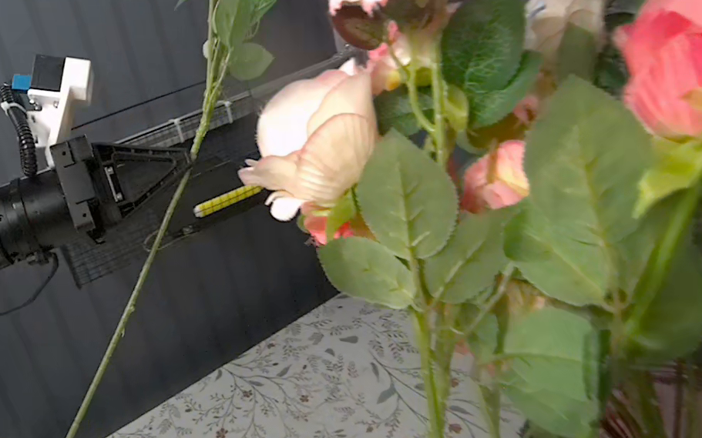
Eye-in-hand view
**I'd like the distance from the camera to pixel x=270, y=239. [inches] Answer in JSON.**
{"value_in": 36.9}

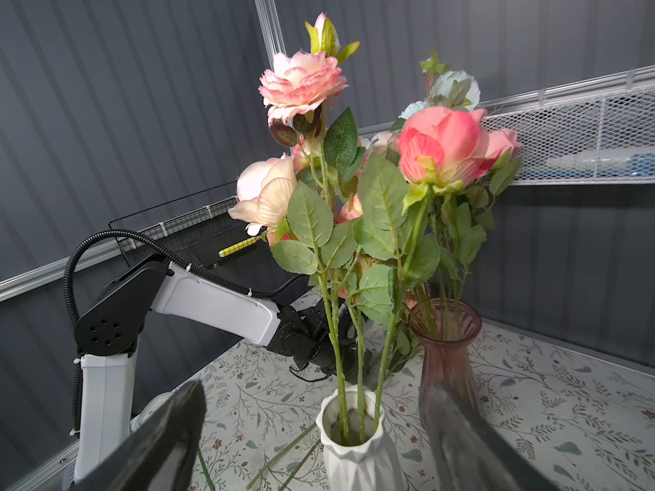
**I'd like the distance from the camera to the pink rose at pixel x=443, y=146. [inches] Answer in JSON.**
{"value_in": 8.5}

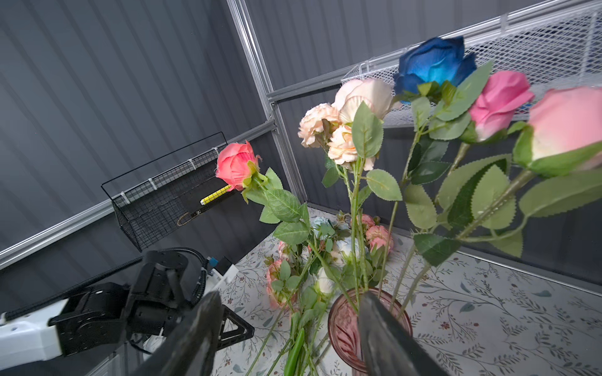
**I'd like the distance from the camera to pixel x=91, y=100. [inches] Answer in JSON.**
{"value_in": 21.1}

